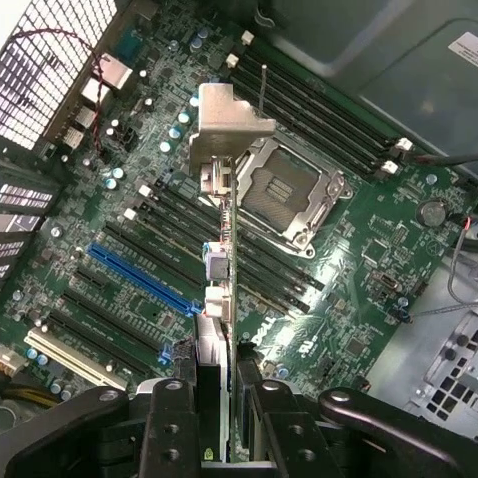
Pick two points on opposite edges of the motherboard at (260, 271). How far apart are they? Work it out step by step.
Real size ≈ 29.4 cm
Endpoints: (63, 161), (387, 342)
Apparent size = √((387 − 63)² + (342 − 161)²) = 371 px
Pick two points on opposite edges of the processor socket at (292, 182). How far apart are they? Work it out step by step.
Real size ≈ 6.7 cm
Endpoints: (263, 230), (308, 157)
Apparent size = √((308 − 263)² + (230 − 157)²) = 86 px
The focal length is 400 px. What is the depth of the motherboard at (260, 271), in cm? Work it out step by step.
Distance = focal length × real size ÷ apparent size = 400 × 29.4 ÷ 371 = 31.7 cm
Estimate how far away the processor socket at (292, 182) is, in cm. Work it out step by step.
Distance = focal length × real size ÷ apparent size = 400 × 6.7 ÷ 86 = 31.2 cm
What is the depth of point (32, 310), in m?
0.308
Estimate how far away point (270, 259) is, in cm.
30.9
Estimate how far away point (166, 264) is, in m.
0.304
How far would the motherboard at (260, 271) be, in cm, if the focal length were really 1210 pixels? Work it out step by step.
Distance = focal length × real size ÷ apparent size = 1210 × 29.4 ÷ 371 = 95.9 cm
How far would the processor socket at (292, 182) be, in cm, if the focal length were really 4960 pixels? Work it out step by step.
Distance = focal length × real size ÷ apparent size = 4960 × 6.7 ÷ 86 = 386.4 cm
